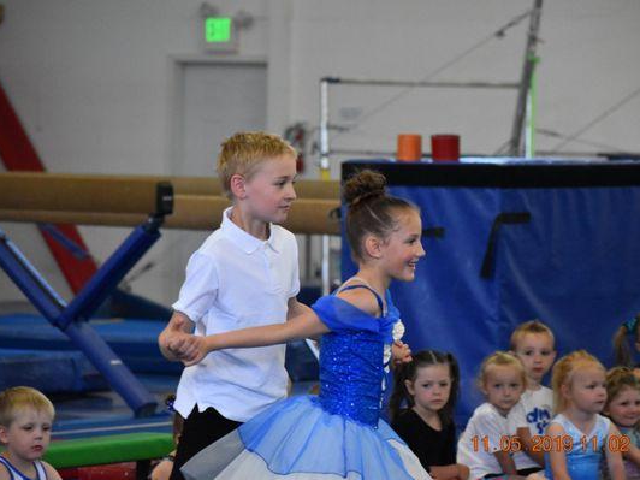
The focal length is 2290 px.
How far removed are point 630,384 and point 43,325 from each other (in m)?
6.56

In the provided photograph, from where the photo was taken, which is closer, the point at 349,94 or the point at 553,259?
the point at 553,259

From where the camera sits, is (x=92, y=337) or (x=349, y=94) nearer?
(x=92, y=337)

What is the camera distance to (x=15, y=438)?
6.78 meters

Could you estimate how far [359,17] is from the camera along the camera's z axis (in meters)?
18.5

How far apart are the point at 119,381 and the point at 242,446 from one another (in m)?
5.07

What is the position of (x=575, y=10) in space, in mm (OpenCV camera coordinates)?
(1951, -1753, 17469)

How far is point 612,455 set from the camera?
7.73 m

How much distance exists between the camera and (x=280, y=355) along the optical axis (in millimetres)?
5757

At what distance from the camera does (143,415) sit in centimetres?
1045

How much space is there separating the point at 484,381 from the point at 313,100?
10.9 metres

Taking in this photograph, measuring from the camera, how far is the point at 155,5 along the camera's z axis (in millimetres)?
19748

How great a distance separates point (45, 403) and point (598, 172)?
3.42m

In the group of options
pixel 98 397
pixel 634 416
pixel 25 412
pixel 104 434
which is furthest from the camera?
pixel 98 397

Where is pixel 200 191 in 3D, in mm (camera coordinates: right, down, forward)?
(-690, -278, 13220)

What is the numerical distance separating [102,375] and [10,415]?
4462mm

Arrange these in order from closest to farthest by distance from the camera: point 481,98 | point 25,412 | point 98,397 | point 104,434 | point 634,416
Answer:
point 25,412, point 634,416, point 104,434, point 98,397, point 481,98

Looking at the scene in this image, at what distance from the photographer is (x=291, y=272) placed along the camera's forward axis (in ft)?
19.2

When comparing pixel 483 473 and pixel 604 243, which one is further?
pixel 604 243

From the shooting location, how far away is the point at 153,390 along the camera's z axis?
1210cm

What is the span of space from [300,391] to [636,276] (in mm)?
2374

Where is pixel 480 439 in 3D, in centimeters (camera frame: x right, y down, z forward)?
(56, 70, 799)

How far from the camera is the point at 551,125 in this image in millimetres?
17583
